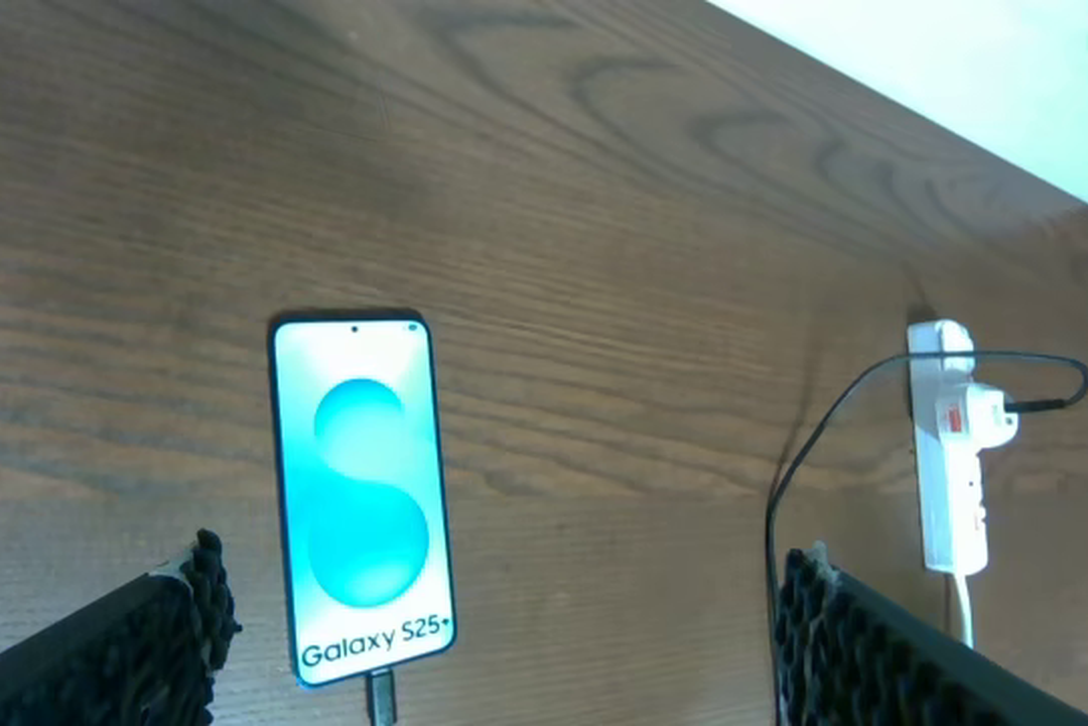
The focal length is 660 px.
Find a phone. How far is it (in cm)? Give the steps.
Position in the image: (351, 355)
Opposite edges: (346, 312), (376, 668)
Apparent size = √((376 − 346)² + (668 − 312)²) = 357 px
Actual size ≈ 16.0 cm
Depth = focal length × actual size / apparent size = 660 × 16.0 / 357 = 29.6 cm
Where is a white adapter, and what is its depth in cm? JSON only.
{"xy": [964, 422], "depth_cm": 50.0}
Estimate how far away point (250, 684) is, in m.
0.27
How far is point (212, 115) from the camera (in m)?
0.29
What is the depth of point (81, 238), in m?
0.26
